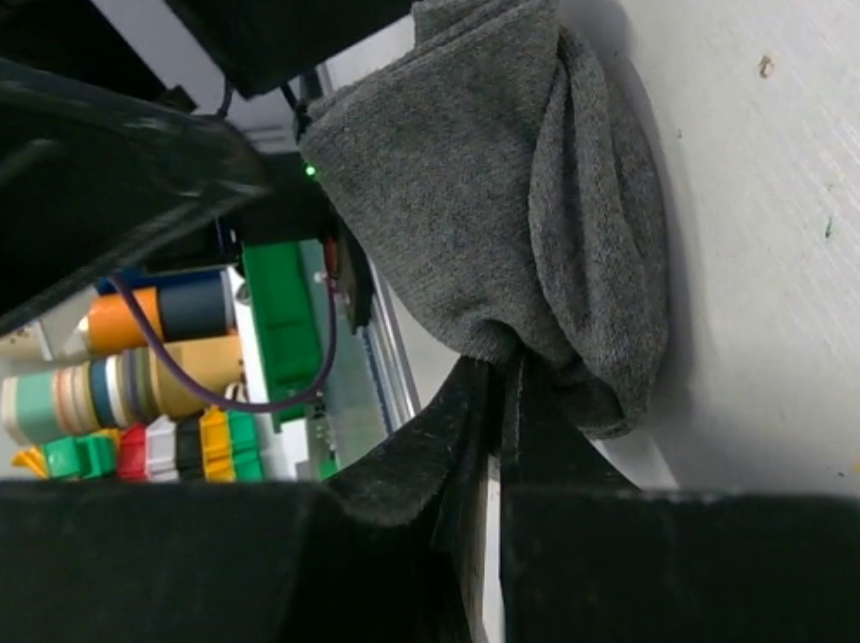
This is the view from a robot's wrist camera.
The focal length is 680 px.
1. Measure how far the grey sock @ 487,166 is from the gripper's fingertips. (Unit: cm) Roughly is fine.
approx 4 cm
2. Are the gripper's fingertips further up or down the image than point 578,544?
up
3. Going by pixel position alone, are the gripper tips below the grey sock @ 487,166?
yes
